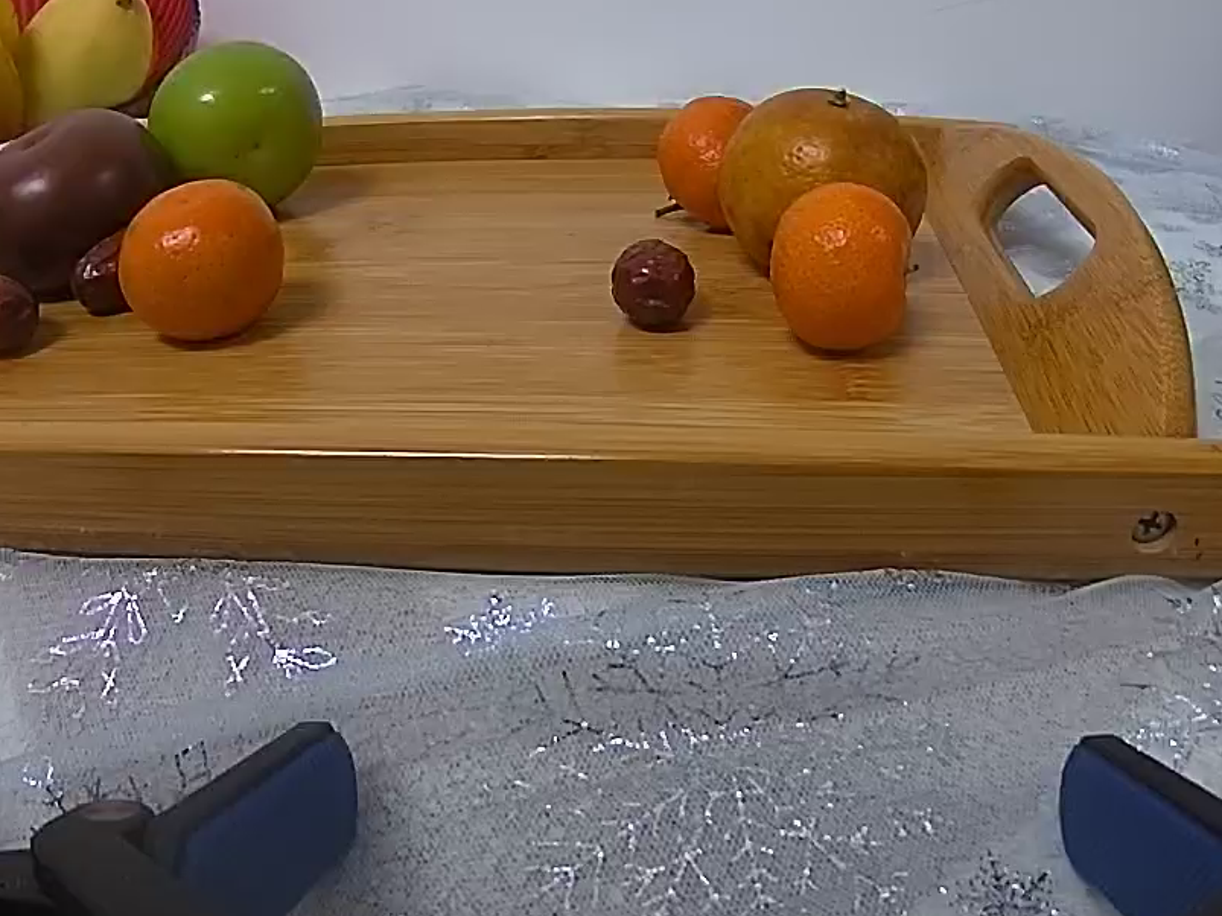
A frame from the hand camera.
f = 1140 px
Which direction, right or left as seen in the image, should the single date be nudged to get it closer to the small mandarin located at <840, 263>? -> Right.
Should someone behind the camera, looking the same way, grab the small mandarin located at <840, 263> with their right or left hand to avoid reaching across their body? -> Right.
